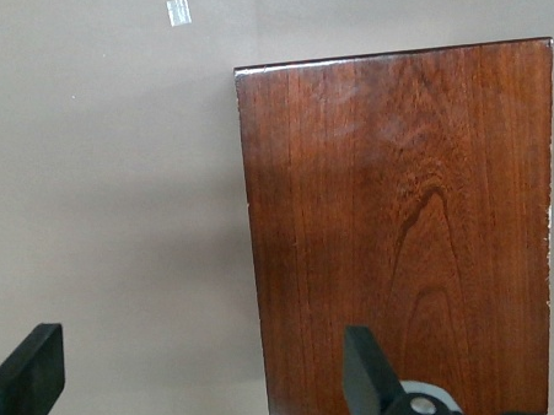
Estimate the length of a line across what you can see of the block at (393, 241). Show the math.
Actual span ≈ 25.2 cm
Endpoints: (254, 255), (548, 226)
Apparent span = sqrt((548 - 254)^2 + (255 - 226)^2) = 295 px
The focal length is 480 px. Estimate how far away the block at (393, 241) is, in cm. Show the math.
Depth = focal length * actual span / apparent span = 480 * 25.2 / 295 = 41.0 cm
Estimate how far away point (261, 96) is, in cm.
38.2
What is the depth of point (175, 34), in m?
0.576
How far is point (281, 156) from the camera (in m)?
0.390
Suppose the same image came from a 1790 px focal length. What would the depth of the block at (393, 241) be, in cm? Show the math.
Depth = focal length * actual span / apparent span = 1790 * 25.2 / 295 = 152.9 cm
